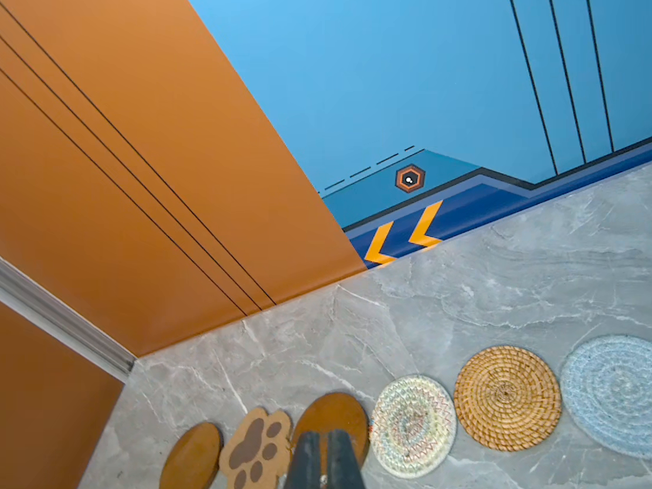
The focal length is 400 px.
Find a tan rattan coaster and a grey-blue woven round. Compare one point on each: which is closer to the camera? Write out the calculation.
Tan rattan coaster: at (505, 398), depth ≈ 41.4 cm
Grey-blue woven round: at (631, 393), depth ≈ 35.9 cm
Compare the depths: 35.9 < 41.4
Answer: grey-blue woven round
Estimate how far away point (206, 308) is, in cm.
79.6
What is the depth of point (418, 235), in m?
0.650
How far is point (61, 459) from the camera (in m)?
0.733
